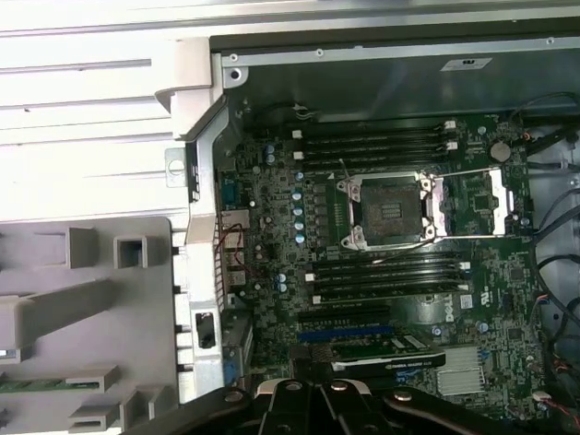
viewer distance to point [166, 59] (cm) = 21.1
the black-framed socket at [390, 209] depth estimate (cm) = 35.9
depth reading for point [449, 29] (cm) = 21.6
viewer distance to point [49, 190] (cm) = 37.2
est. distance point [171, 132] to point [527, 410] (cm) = 45.6
